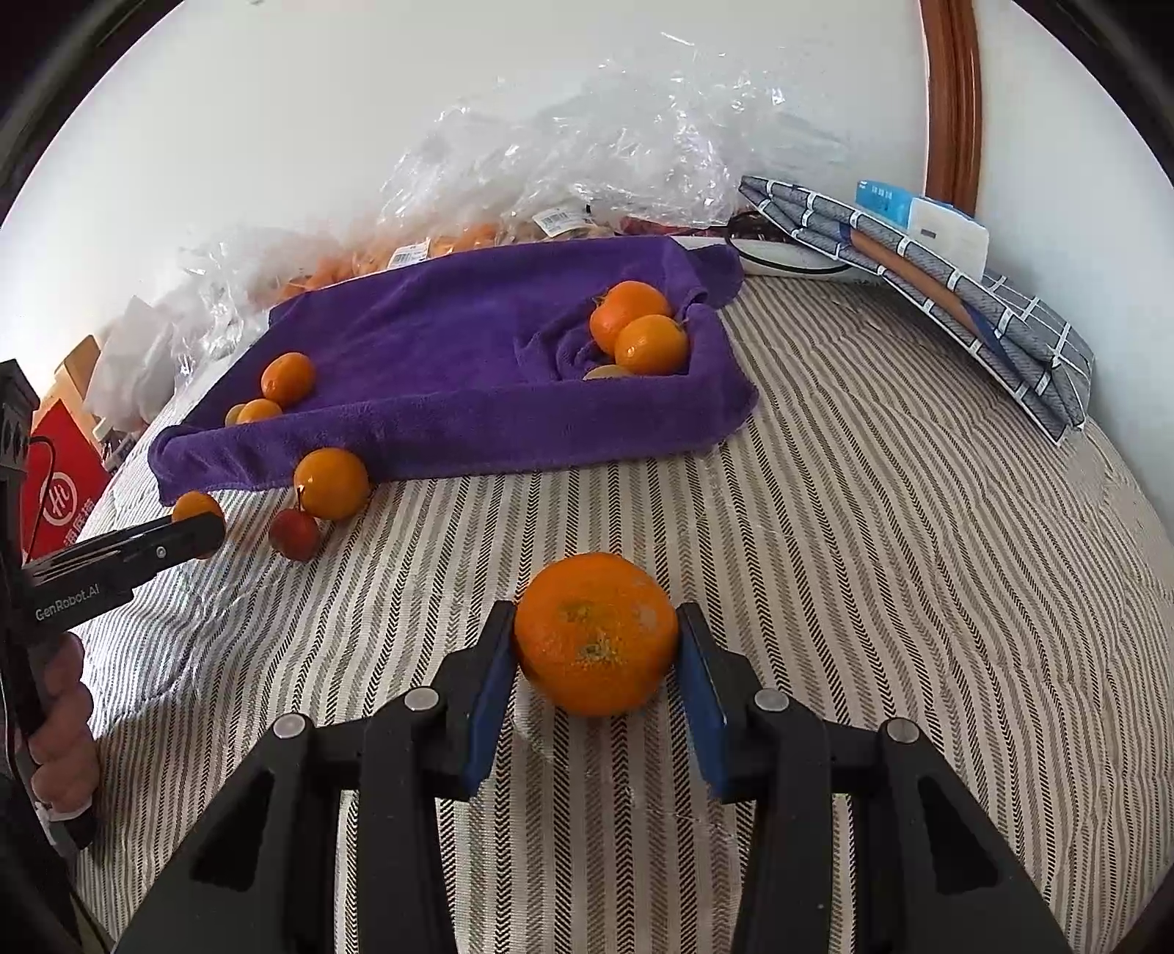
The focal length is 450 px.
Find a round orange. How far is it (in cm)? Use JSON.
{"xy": [596, 635], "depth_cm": 9.9}
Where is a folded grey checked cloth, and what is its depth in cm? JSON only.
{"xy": [954, 293], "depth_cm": 19.8}
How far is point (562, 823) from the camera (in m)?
0.097
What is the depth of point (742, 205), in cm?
31.5
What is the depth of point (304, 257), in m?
0.372
